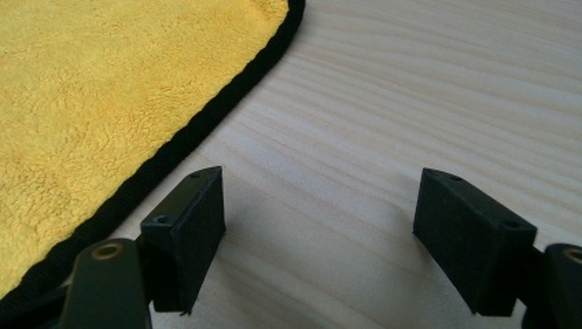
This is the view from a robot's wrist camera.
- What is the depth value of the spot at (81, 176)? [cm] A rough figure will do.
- About 11 cm.
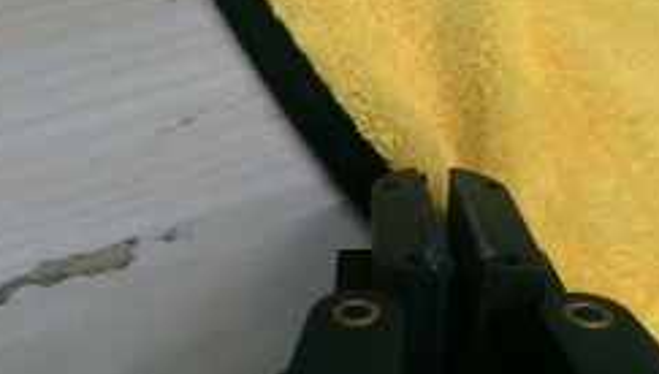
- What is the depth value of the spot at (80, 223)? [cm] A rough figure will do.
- About 11 cm.
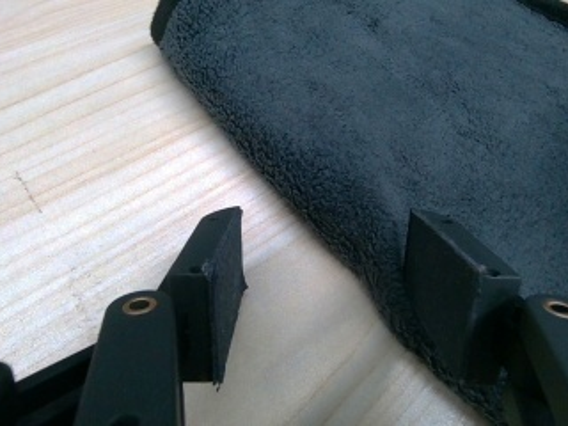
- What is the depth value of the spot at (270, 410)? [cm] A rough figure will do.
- About 9 cm.
